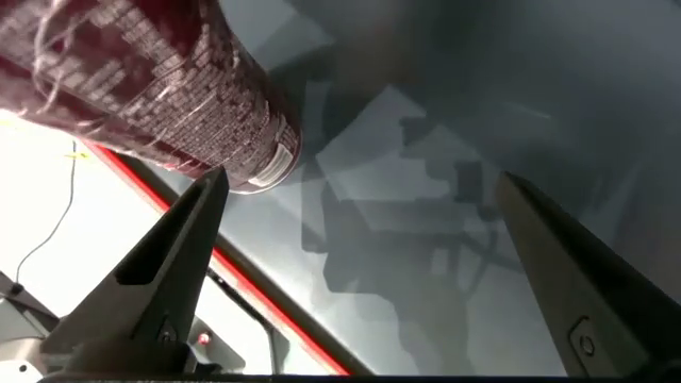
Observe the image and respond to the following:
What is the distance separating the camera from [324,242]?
0.223m

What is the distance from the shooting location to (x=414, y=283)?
217 mm

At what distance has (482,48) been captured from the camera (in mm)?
239

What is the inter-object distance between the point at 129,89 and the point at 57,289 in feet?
5.108

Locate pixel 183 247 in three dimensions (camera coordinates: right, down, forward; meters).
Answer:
(-0.039, 0.014, 0.088)

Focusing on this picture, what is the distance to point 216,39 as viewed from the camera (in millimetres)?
112

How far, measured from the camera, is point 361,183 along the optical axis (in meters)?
0.228

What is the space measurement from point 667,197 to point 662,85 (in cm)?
7.7

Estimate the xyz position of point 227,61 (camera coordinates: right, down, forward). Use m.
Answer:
(-0.039, -0.046, 0.121)

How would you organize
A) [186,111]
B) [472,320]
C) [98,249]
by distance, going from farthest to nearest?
1. [98,249]
2. [472,320]
3. [186,111]

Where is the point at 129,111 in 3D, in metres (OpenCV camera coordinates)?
(-0.063, -0.024, 0.103)

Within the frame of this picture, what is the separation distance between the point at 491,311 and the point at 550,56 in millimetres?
176

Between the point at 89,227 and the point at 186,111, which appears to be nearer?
the point at 186,111

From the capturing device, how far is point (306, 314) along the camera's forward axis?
0.215 meters

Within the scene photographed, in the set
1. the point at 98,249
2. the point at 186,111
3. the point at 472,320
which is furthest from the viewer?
the point at 98,249

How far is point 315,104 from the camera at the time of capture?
23.7 cm

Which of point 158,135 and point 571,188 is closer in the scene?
point 158,135

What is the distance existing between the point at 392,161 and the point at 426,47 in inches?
3.37

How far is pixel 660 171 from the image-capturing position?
0.222 meters

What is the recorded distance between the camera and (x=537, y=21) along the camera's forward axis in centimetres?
24.1

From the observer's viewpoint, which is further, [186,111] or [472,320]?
[472,320]

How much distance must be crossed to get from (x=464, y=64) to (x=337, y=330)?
196 mm

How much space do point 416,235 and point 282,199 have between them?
9.0cm
